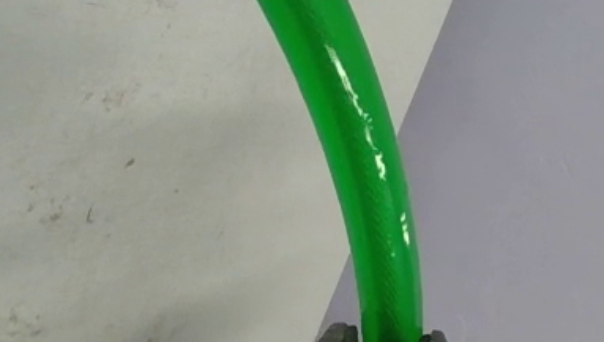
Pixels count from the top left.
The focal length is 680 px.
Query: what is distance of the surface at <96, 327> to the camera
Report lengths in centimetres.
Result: 35.5 centimetres.
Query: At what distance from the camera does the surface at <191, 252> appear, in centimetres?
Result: 40.0 centimetres.
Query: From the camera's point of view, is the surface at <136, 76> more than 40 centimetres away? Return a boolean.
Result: False
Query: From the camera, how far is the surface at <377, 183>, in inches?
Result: 4.6 inches.
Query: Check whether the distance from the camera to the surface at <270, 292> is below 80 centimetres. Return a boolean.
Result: True
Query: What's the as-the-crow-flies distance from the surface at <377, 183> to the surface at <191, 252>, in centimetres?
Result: 29.7 centimetres.
